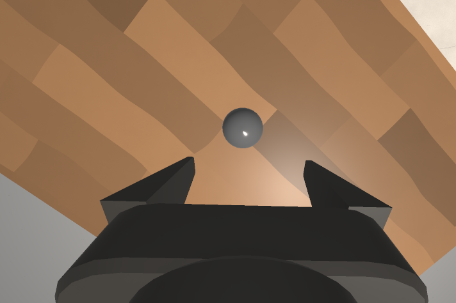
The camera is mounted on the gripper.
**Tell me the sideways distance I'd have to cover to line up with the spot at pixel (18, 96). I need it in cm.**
left by 25.2 centimetres

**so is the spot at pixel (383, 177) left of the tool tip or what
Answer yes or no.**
no

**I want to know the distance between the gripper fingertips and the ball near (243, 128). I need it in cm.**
4.3 centimetres

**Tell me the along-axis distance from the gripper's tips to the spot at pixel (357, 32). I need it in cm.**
10.4 centimetres

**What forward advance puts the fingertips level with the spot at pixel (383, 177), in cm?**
6.8 centimetres

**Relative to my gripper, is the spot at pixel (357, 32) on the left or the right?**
right

